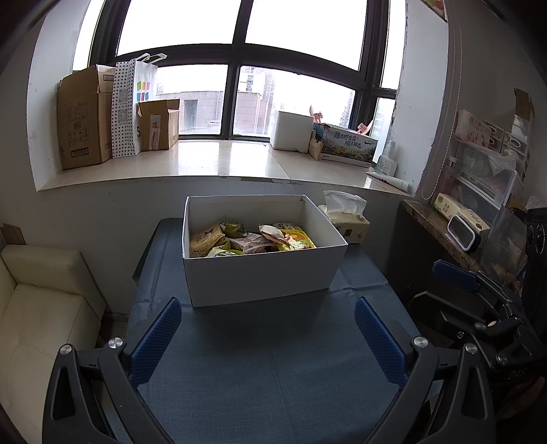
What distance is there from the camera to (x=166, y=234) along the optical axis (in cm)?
50.6

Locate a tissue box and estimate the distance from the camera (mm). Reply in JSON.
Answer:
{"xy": [346, 218], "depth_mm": 541}

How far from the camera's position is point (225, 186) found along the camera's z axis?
55.2 cm

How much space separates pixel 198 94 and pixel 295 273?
97.4cm

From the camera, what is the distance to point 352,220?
539 millimetres

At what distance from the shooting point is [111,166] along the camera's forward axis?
1.778 feet

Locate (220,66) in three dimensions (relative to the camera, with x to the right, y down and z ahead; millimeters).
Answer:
(-239, -827, 748)

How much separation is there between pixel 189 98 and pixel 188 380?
3.619ft

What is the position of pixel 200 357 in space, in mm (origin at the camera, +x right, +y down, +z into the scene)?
(-108, 187, 274)

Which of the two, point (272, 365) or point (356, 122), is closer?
point (272, 365)

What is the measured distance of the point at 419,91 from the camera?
54.9 centimetres

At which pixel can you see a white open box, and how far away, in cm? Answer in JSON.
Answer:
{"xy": [263, 276], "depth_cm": 34.6}

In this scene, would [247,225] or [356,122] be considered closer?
[247,225]

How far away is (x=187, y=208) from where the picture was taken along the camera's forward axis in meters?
0.411

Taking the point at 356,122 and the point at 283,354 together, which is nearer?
the point at 283,354

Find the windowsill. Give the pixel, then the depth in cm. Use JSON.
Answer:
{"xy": [204, 160], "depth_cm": 63.3}

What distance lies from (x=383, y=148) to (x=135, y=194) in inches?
42.09

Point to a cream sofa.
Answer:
(37,307)

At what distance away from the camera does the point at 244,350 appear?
299 mm

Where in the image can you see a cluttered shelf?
[472, 205]

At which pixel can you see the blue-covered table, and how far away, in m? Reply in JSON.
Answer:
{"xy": [273, 359], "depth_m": 0.293}

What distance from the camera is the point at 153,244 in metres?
0.469

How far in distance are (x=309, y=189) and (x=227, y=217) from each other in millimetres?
264
